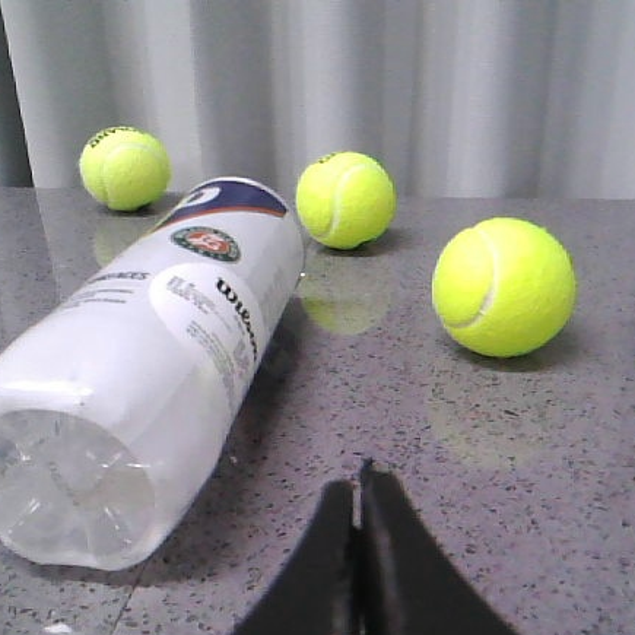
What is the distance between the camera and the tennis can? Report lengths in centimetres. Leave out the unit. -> 20.5
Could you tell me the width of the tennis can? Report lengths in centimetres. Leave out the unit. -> 6.8
